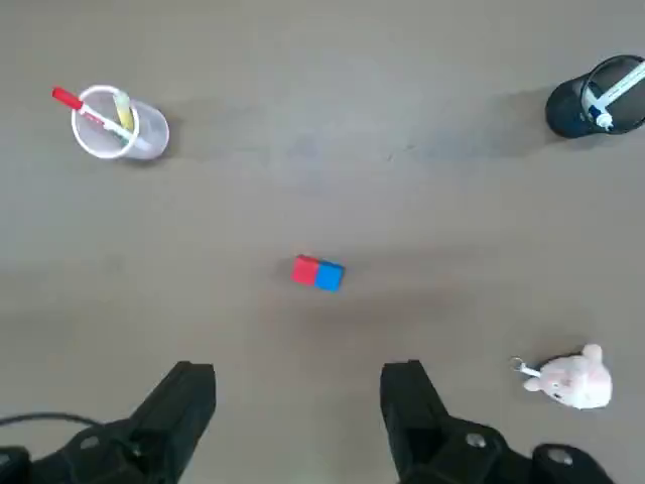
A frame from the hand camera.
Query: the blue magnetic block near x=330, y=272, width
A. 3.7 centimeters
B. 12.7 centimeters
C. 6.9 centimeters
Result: A
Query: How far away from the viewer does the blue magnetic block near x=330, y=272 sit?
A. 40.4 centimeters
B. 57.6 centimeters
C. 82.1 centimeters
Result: B
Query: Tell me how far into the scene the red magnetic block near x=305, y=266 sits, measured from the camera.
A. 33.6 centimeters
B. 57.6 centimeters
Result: B
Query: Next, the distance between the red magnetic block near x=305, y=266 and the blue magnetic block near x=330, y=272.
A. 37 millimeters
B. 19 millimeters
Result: A
